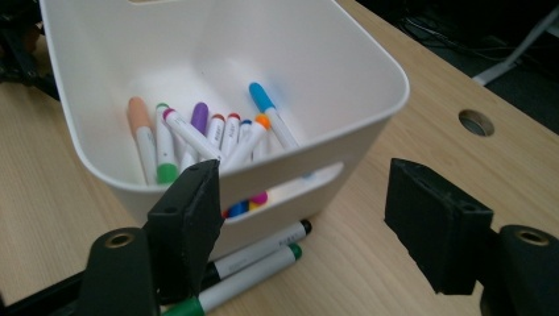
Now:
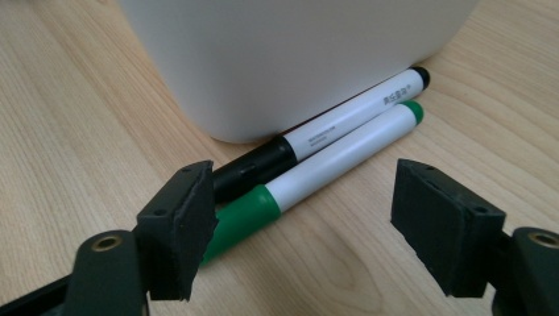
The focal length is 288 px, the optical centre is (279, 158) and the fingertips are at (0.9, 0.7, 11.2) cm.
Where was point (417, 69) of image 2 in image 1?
[303, 222]
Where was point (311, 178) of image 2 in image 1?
[227, 291]
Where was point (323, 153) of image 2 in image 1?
[236, 275]
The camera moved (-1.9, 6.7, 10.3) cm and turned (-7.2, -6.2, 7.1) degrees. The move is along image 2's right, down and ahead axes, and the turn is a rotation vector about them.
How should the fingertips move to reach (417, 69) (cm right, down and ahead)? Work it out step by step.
Same point in image 1: (303, 222)
Lens distortion: small
With the camera's turn undone = (303, 222) rotated by (7.2, 6.2, -7.1) degrees = (340, 180)
Disparity in y = 180 - 69 = 111 px
Pixels from centre = 180 - 158 = 22 px
Depth = (focal length * move down - pixels from centre * move ahead) / disparity = (288 * 6.7 - 22 * 10.3) / 111 = (1929.6 - 226.6) / 111 = 1703 / 111 = 15.3 cm
Right of the camera = (x - centre x) * depth / focal length = (417 - 279) * 15.3 / 288 = 7.3 cm
Down from the camera = (y - centre y) * depth / focal length = (69 - 158) * 15.3 / 288 = -4.7 cm
From the fingertips = (right, down, depth) - fingertips = (7.3, -4.7, 15.3) - (0.9, 0.7, 11.2) = (6.4, -5.4, 4.1) cm
Between the fingers? no
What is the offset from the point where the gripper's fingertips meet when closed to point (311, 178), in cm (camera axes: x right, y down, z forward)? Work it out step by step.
Same point in image 1: (227, 291)
Lens distortion: small
With the camera's turn undone = (227, 291) rotated by (7.2, 6.2, -7.1) degrees = (274, 251)
Disparity in y = 251 - 178 = 73 px
Pixels from centre = 251 - 158 = 93 px
Depth = (focal length * move down - pixels from centre * move ahead) / disparity = (288 * 6.7 - 93 * 10.3) / 73 = (1929.6 - 957.9) / 73 = 971.7 / 73 = 13.3 cm
Right of the camera = (x - centre x) * depth / focal length = (311 - 279) * 13.3 / 288 = 1.5 cm
Down from the camera = (y - centre y) * depth / focal length = (178 - 158) * 13.3 / 288 = 0.9 cm
From the fingertips = (right, down, depth) - fingertips = (1.5, 0.9, 13.3) - (0.9, 0.7, 11.2) = (0.6, 0.2, 2.1) cm
Between the fingers? no
